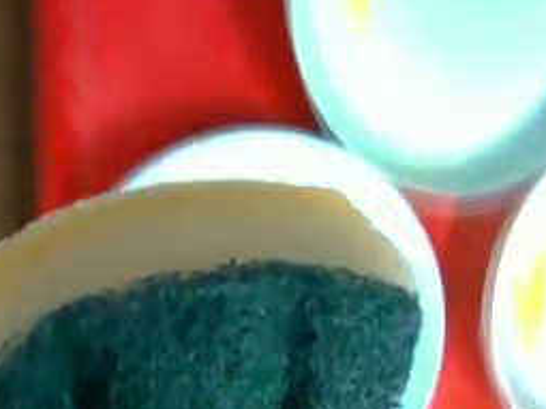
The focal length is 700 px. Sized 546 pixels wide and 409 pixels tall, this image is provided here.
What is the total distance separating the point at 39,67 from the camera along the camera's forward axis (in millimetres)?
295

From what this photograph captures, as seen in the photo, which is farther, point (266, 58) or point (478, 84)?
point (478, 84)

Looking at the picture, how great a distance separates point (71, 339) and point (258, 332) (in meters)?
0.018

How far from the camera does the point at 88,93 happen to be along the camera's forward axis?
11.89 inches

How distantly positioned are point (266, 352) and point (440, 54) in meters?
0.321

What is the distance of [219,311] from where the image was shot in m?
0.065

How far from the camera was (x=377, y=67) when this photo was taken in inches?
13.86

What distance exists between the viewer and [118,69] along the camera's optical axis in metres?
0.307

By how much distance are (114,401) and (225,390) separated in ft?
0.036

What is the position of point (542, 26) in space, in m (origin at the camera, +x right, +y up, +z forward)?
(0.137, 0.090, 0.385)

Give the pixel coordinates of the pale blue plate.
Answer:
[414, 388]

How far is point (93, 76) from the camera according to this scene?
11.92 inches

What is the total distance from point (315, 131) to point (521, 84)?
4.62 inches

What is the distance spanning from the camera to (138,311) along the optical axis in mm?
63

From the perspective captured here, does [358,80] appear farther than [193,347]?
Yes

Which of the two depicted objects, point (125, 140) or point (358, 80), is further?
point (358, 80)

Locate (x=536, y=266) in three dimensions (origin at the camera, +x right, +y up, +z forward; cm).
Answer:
(14.1, -3.5, 39.2)

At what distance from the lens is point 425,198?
0.365m
